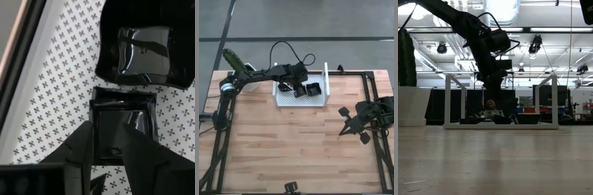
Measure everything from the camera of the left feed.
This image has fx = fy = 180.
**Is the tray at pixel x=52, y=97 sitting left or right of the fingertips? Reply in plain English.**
Left, that's it.

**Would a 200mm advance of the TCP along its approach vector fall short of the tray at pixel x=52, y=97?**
no

